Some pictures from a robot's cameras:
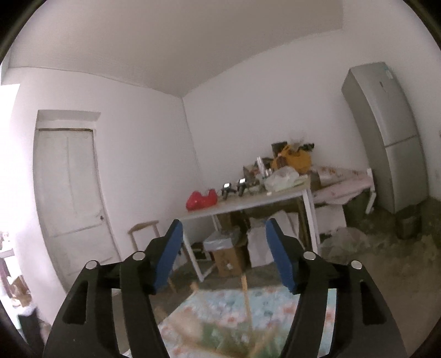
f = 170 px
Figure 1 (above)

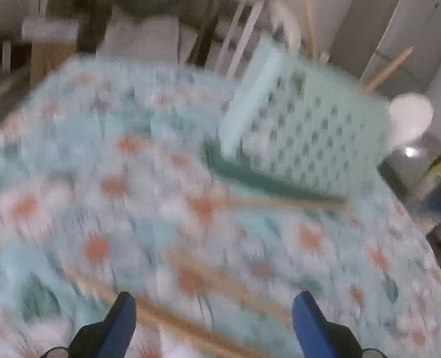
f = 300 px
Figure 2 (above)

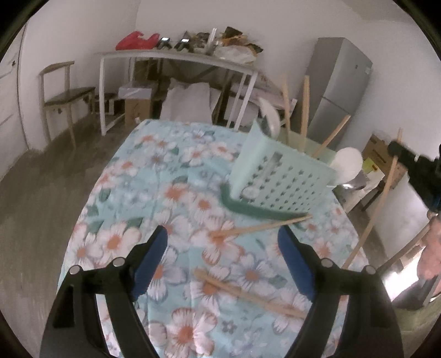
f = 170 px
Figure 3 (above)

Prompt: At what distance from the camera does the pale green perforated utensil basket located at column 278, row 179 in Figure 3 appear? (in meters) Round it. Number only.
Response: 0.2

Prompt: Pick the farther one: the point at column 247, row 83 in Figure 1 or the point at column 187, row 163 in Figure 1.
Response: point at column 187, row 163 in Figure 1

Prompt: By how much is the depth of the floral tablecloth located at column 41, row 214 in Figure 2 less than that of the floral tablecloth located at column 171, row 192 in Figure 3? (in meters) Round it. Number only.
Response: 0.1

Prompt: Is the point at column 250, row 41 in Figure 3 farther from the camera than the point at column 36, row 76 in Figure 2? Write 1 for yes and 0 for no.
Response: 1

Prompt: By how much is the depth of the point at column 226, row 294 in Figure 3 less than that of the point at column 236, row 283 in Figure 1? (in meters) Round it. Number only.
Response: 1.1

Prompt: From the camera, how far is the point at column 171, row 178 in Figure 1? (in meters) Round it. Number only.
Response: 2.3

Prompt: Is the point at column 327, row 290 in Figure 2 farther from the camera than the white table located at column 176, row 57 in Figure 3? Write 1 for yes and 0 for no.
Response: 0

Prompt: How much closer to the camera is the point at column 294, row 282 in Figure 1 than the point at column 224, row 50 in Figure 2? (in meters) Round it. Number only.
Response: 1.5

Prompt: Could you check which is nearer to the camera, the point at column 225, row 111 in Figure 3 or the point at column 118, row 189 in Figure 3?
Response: point at column 118, row 189 in Figure 3

